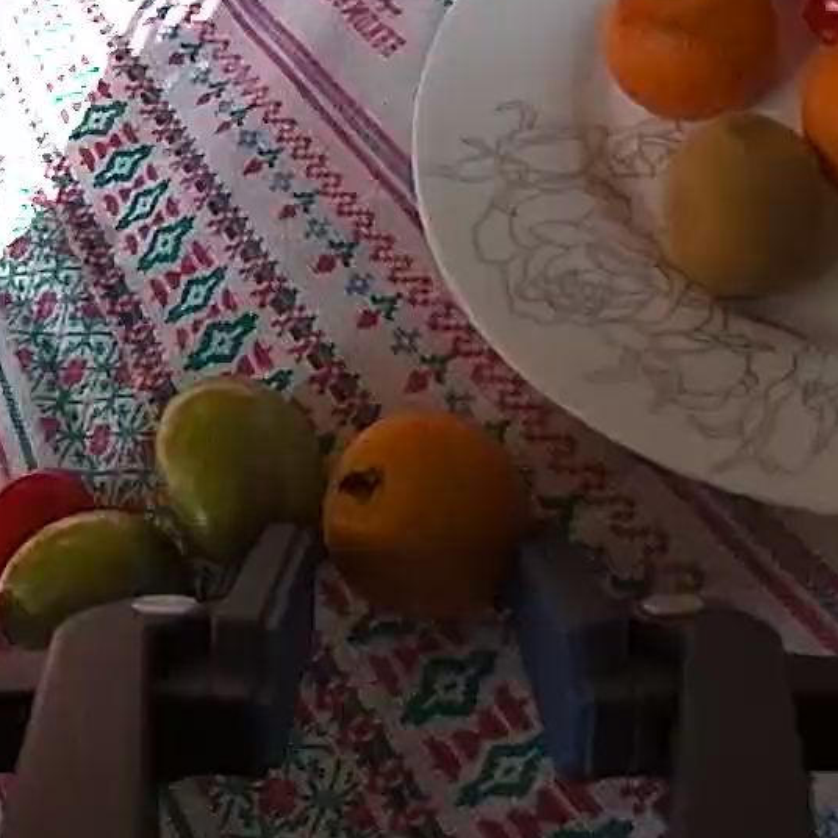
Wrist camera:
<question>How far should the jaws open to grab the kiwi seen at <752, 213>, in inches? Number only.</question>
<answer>1.1</answer>
